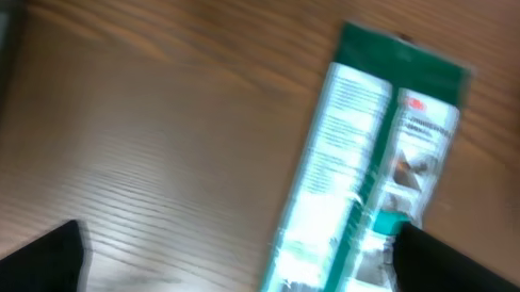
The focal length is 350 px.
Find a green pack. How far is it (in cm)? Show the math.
Pixel: (389, 104)
Opposite edges: (299, 163), (426, 204)
Span in pixels = √((426 − 299)² + (204 − 163)²) = 133 px
True span ≈ 12.4 cm
Depth = focal length × true span ÷ span in pixels = 350 × 12.4 ÷ 133 = 32.6 cm
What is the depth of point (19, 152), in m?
0.283
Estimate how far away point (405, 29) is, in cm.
31.9
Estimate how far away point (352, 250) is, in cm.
31.0
